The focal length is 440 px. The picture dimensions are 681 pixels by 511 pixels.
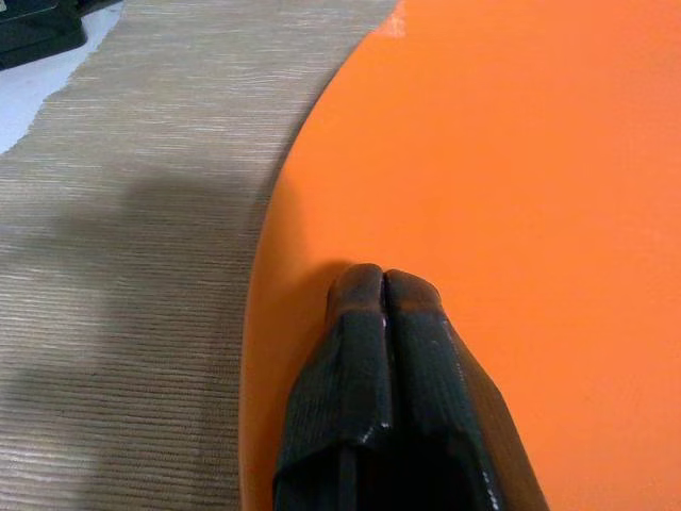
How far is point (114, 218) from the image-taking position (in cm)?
14.8

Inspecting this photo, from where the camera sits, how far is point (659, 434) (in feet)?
0.293

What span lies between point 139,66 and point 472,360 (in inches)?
8.53

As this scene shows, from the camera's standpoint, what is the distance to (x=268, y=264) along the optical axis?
120 mm

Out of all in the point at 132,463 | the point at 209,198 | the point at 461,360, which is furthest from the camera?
the point at 209,198

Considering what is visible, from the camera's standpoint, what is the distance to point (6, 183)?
164 mm

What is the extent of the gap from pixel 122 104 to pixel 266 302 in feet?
0.451

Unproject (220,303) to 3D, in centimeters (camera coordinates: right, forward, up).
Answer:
(-3.5, 12.3, -1.3)

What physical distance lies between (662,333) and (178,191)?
15.2 centimetres

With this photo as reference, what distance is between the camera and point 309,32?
0.213m

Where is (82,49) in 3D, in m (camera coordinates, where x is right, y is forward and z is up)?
(-0.140, 0.228, 0.112)

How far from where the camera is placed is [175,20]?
0.233 metres

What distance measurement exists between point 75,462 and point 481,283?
0.354 feet

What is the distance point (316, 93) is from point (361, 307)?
0.440ft

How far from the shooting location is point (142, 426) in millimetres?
105

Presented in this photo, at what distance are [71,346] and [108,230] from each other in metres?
0.043

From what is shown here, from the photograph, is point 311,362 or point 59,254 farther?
point 59,254

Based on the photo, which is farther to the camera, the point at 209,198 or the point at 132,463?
the point at 209,198

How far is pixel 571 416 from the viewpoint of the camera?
0.092 m

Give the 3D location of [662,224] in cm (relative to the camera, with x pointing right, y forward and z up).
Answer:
(9.0, 12.0, 1.0)

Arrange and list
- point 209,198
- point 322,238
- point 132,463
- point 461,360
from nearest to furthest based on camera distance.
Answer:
point 461,360 → point 132,463 → point 322,238 → point 209,198

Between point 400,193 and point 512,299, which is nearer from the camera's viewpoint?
point 512,299

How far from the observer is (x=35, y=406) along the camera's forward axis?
109 millimetres
